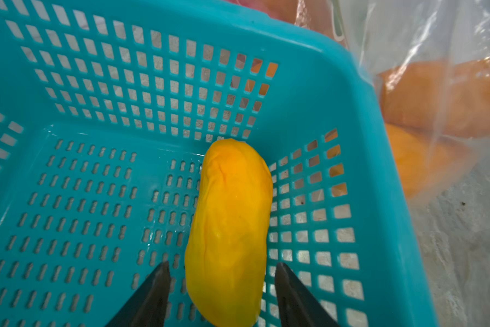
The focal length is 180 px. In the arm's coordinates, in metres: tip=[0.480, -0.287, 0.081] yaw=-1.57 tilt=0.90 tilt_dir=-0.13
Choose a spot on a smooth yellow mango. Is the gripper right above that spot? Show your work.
Smooth yellow mango: pixel (226, 255)
Going straight down, the gripper lands at: (221, 268)
Gap right in the picture ≈ 0.002 m
Gap up in the picture ≈ 0.006 m
Picture right, in the arm's axes = (cos(yaw), sin(yaw)) = (cos(-1.57), sin(-1.57)) = (0.001, -1.000)
Picture up, in the arm's axes = (-sin(yaw), cos(yaw)) = (1.000, 0.001)
Move = gap right · picture right + gap up · picture up = 0.002 · (0.001, -1.000) + 0.006 · (1.000, 0.001) = (0.006, -0.002) m
New position = tip + move = (0.480, -0.287) + (0.006, -0.002) = (0.486, -0.289) m
Distance to move = √(0.006² + (-0.002)²) = 0.006 m
Lined up (within 0.02 m)? 0.006 < 0.02, so yes
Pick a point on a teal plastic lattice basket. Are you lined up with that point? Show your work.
Teal plastic lattice basket: pixel (105, 87)
Going straight down, the gripper lands at: (221, 268)
Gap right in the picture ≈ -0.092 m
Gap up in the picture ≈ 0.119 m
Picture right, in the arm's axes = (cos(yaw), sin(yaw)) = (cos(-1.57), sin(-1.57)) = (0.001, -1.000)
Picture up, in the arm's axes = (-sin(yaw), cos(yaw)) = (1.000, 0.001)
Move = gap right · picture right + gap up · picture up = -0.092 · (0.001, -1.000) + 0.119 · (1.000, 0.001) = (0.119, 0.092) m
New position = tip + move = (0.480, -0.287) + (0.119, 0.092) = (0.599, -0.195) m
Distance to move = √(0.119² + 0.092²) = 0.150 m
Lined up (within 0.02 m)? 0.150 ≥ 0.02, so no
